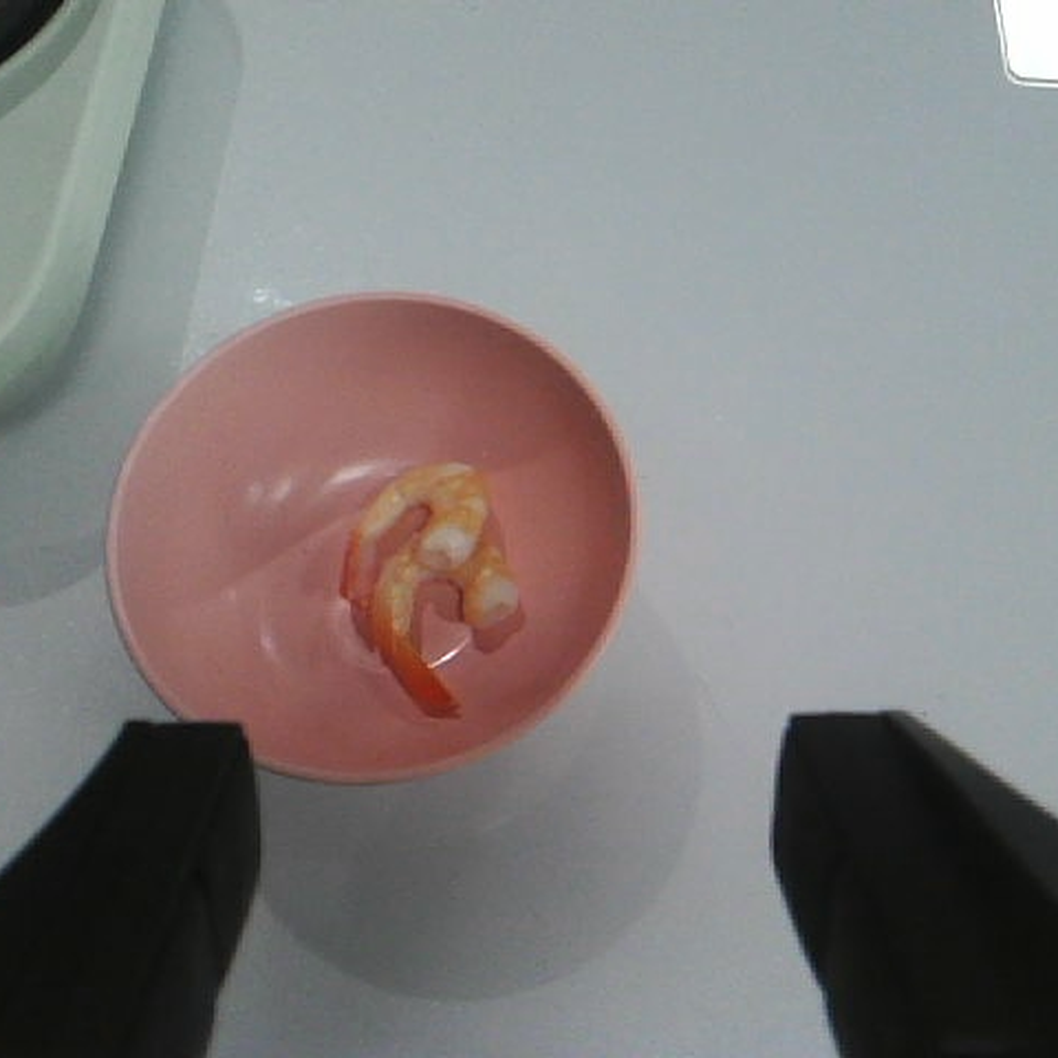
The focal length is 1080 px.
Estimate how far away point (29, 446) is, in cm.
35.6
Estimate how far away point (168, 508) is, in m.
0.294
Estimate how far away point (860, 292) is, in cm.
38.2
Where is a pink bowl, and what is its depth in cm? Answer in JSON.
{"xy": [252, 472], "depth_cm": 31.8}
